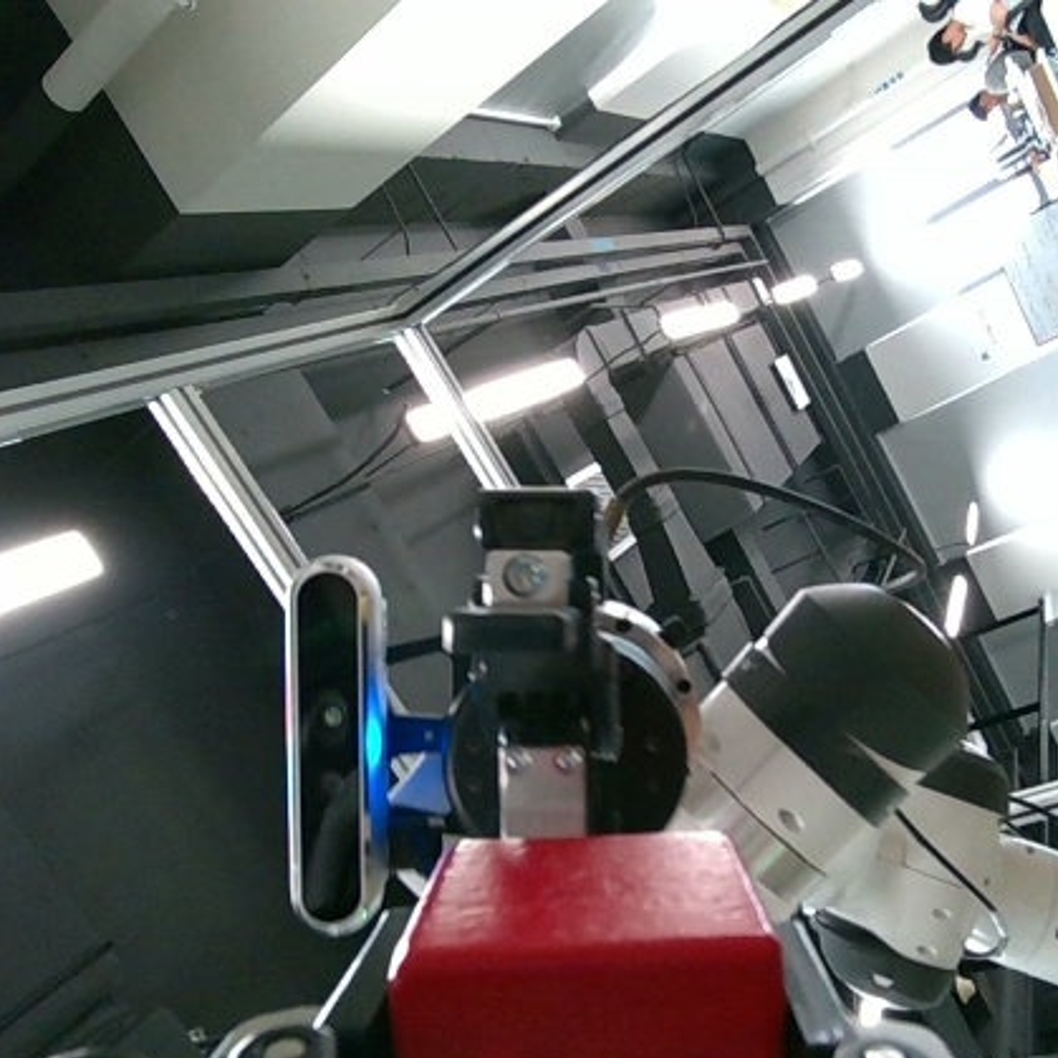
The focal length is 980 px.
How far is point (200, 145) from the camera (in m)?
2.405
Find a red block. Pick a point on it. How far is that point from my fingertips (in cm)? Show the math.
Where the fingertips would meet: pixel (606, 965), depth ≈ 16.4 cm
Red block: pixel (592, 1036), depth ≈ 13.0 cm
Forward = object depth − fingertip depth = 13.0 − 16.4 = -3.4 cm
Right of the fingertips ≈ 0.0 cm
Down from the fingertips ≈ -0.3 cm
Straight-line distance = √(forward² + right² + down²) = √((-3.4)² + 0.0² + (-0.3)²) = 3.4 cm
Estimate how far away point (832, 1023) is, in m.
0.123
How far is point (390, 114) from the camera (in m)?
2.543
